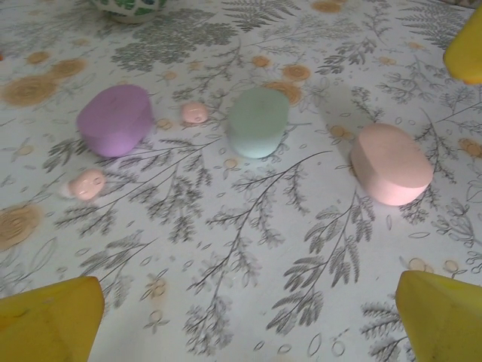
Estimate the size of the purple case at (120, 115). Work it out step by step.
Physical size: about 5.8 cm
Edge pixels: (89, 147), (146, 90)
Apparent size = sqrt((146 - 89)^2 + (147 - 90)^2) = 81 px
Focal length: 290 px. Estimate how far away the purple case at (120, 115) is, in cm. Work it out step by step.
Depth = focal length * physical size / apparent size = 290 * 5.8 / 81 = 20.8 cm
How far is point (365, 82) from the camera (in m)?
0.28
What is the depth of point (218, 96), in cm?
26.0
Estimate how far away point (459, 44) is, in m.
0.13
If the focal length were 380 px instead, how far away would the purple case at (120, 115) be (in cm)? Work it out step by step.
Depth = focal length * physical size / apparent size = 380 * 5.8 / 81 = 27.2 cm
